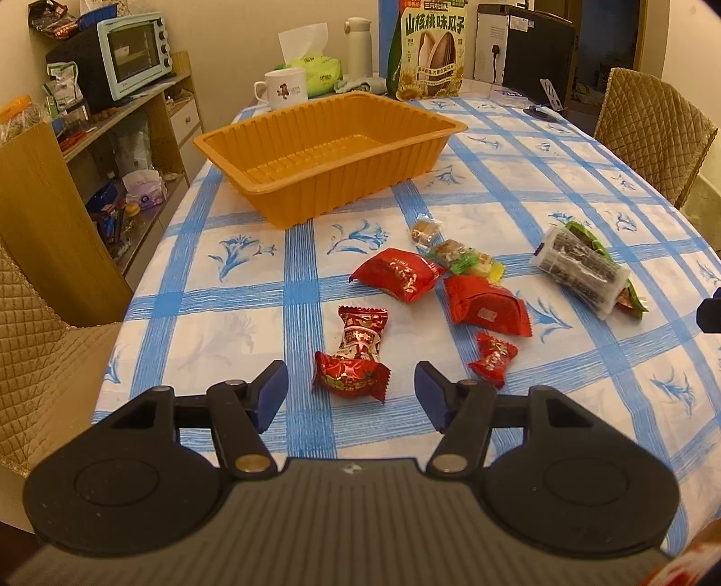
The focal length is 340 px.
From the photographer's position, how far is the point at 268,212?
296mm

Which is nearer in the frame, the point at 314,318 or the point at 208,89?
the point at 314,318

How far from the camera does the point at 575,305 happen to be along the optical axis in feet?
0.796

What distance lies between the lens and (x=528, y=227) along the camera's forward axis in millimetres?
317

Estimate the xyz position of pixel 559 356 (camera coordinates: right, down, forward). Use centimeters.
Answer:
(15.3, 5.2, 21.0)

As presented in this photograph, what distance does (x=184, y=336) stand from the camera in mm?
236

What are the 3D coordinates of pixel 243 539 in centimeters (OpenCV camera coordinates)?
(-1.7, 4.0, 3.9)

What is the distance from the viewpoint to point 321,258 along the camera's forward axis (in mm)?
290

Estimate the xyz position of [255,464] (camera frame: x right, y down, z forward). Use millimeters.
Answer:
(-19, 36, 59)

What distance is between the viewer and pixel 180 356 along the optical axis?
223mm

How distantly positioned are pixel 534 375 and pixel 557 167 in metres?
0.387

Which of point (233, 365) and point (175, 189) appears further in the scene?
point (175, 189)

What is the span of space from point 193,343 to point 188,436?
7.5 cm

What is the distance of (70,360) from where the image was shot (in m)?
0.574

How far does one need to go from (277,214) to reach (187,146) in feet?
3.780

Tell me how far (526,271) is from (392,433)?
18.8 cm

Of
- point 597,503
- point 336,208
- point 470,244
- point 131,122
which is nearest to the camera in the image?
point 597,503

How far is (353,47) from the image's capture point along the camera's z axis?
0.726m

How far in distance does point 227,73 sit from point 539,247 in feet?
4.638

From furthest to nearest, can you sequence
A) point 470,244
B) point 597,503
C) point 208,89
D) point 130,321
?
point 208,89 > point 470,244 > point 130,321 > point 597,503

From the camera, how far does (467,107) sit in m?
0.621

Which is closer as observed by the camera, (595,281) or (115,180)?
(595,281)

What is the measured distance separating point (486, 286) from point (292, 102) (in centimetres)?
55.4
